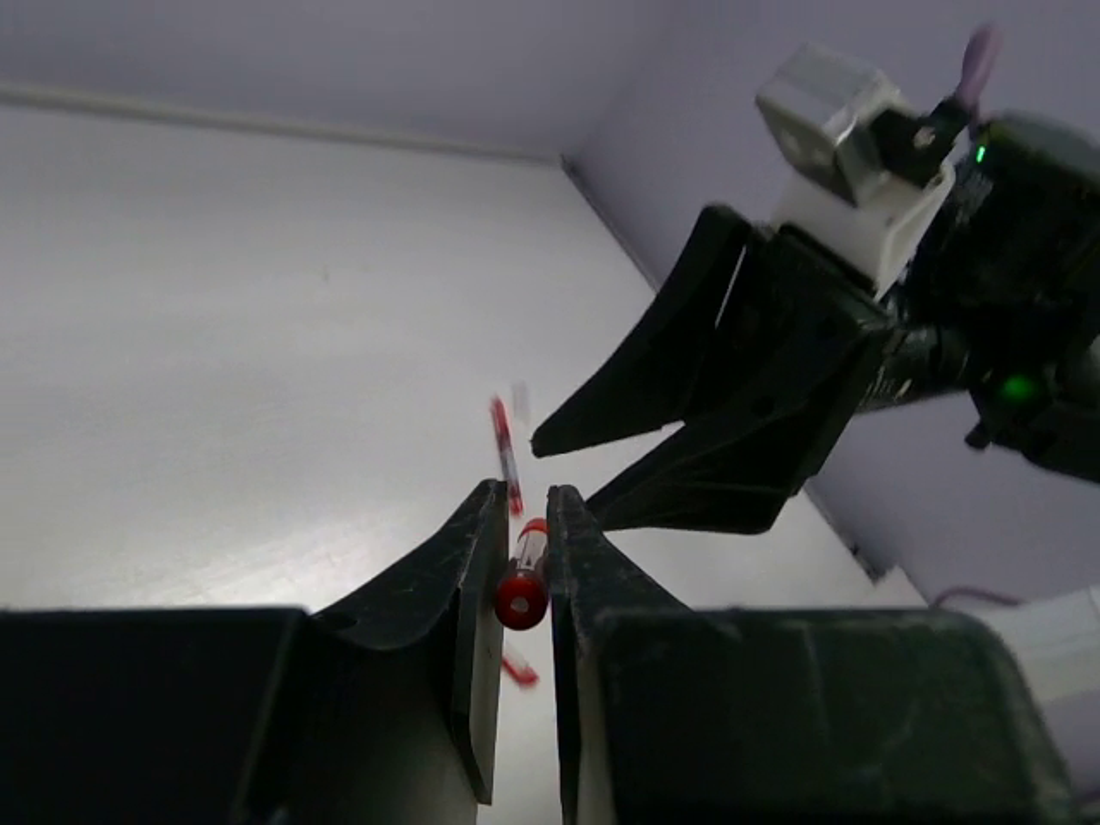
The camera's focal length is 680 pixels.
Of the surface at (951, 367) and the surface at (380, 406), the surface at (380, 406) is lower.
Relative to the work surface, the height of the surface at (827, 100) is 382 mm.
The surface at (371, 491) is 0 mm above the work surface.
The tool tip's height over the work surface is 306 mm.
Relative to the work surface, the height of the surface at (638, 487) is 262 mm.
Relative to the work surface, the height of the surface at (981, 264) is 370 mm.
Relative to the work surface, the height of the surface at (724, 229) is 324 mm.
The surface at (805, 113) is 376 mm above the work surface.
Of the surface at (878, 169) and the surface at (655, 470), the surface at (655, 470) is lower.
